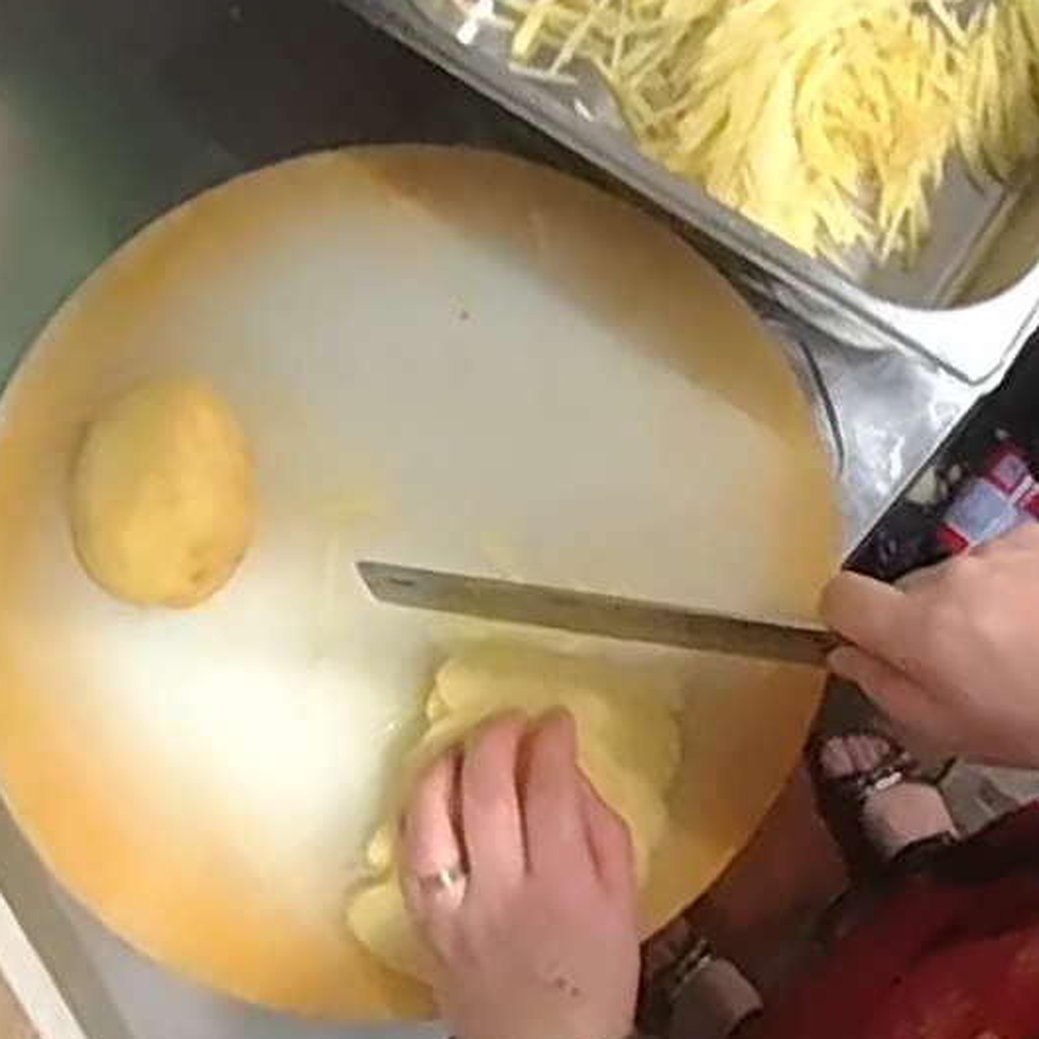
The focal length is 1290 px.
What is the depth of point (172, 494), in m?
0.481
